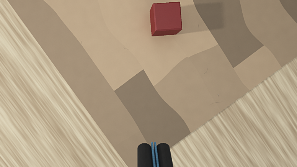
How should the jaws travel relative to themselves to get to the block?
right by 2.1 cm, then up by 4.8 cm, then forward by 13.7 cm
